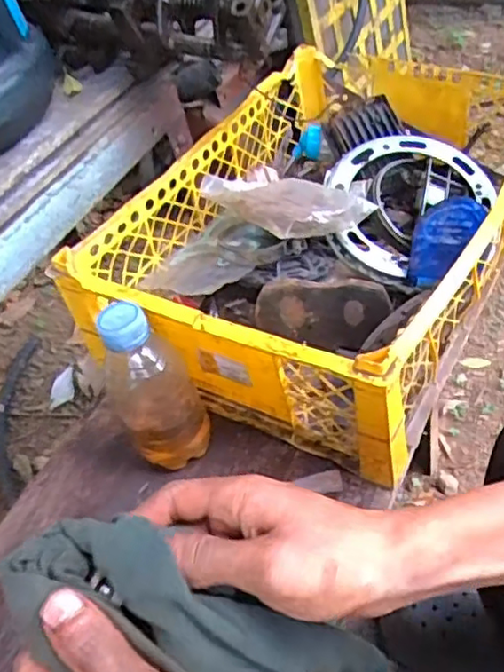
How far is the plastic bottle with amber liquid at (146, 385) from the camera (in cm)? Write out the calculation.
Edge pixels: (108, 304), (188, 463)
Physical span ≈ 13.6 cm
Apparent span = √((188 - 108)² + (463 - 304)²) = 178 px
Focal length ≈ 650 px
Distance from the camera = focal length × physical span / apparent span = 650 × 13.6 / 178 = 49.7 cm
